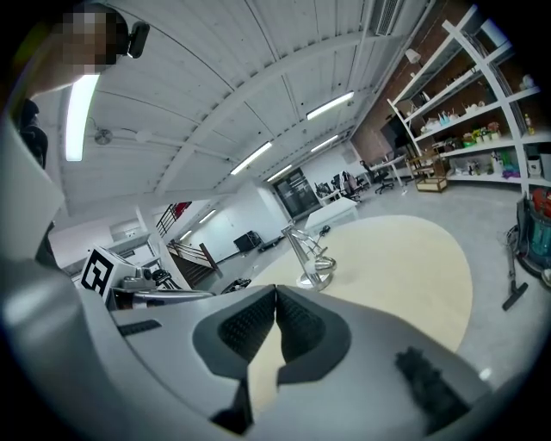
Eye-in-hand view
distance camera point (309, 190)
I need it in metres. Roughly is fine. Depth: 5.1 m.
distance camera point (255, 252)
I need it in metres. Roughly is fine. Depth: 4.8 m.
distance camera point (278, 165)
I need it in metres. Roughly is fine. Depth: 5.1 m.
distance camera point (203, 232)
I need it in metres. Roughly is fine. Depth: 5.3 m.
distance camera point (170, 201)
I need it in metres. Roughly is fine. Depth: 2.6 m.
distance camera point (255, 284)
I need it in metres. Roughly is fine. Depth: 0.7 m.
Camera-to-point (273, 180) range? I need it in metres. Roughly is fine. 5.2 m.
